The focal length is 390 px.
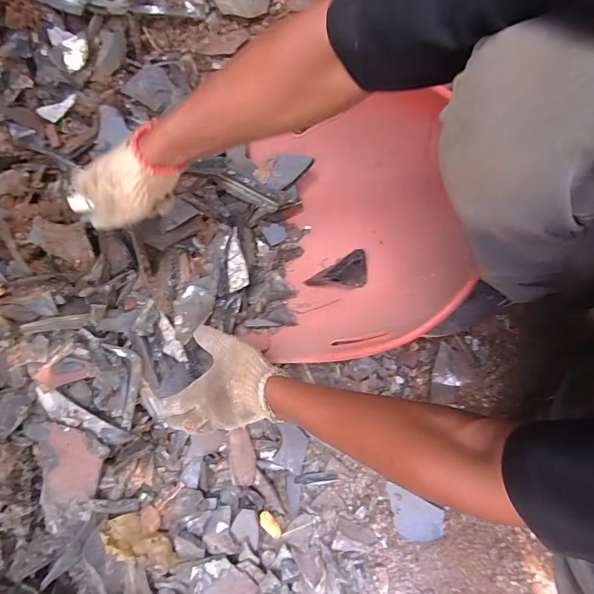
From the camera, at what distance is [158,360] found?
0.573 m

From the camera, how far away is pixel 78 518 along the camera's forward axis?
1.709ft

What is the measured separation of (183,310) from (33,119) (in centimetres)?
40.0

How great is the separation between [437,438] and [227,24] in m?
0.683

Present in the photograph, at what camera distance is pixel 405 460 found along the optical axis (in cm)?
32.0

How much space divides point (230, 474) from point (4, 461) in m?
0.291

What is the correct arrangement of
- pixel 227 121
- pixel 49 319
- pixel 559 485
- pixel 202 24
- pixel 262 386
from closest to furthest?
pixel 559 485 < pixel 227 121 < pixel 262 386 < pixel 49 319 < pixel 202 24

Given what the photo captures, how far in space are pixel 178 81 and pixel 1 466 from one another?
616 millimetres

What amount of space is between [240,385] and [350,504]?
0.300m

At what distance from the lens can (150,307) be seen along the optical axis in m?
0.564

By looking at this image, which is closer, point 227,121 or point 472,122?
point 472,122

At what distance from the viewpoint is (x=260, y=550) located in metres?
0.565

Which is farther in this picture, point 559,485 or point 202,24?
point 202,24

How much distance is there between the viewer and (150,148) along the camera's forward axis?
37.1 centimetres

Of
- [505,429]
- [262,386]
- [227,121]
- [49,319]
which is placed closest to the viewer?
[505,429]

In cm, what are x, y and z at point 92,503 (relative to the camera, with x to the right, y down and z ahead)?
(-27.7, 27.9, 52.2)

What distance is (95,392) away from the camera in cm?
55.6

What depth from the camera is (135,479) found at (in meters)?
0.559

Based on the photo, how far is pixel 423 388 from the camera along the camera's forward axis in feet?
1.937

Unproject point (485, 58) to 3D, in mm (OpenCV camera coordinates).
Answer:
(115, -146, 235)

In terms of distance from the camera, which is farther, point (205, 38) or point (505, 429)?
point (205, 38)

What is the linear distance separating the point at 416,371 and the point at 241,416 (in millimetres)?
280

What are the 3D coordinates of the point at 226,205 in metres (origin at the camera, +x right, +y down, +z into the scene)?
(-0.108, -0.141, 0.592)
